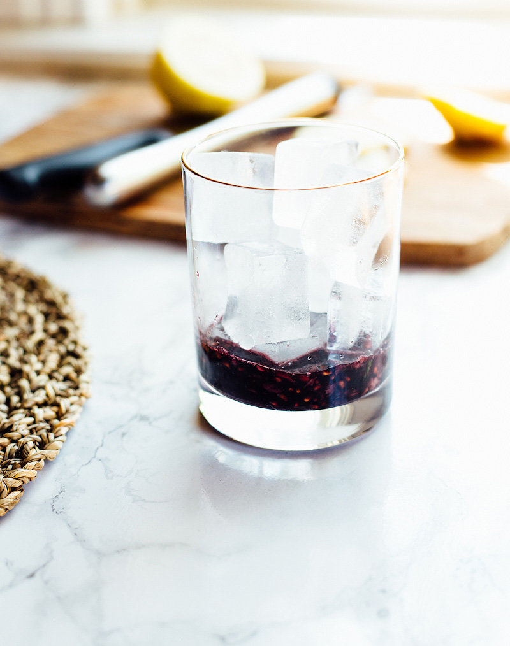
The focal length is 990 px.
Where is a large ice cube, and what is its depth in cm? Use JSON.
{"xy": [342, 228], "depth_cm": 32.6}
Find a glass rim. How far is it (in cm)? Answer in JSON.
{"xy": [291, 125], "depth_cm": 36.7}
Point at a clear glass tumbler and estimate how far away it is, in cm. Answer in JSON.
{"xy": [293, 279], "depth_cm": 33.1}
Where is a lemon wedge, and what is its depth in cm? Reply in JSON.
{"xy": [204, 67], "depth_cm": 67.5}
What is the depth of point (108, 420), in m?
0.38
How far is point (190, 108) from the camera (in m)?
0.67
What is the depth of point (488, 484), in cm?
34.1
